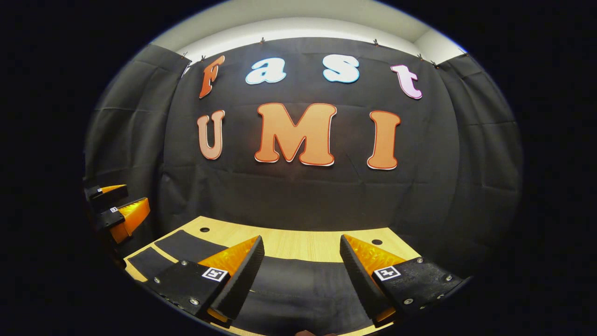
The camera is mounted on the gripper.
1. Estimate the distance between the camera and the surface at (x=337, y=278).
336 mm
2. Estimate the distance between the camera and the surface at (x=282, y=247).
573 mm
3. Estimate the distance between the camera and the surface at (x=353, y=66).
531 mm
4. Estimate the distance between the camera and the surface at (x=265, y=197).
718 mm
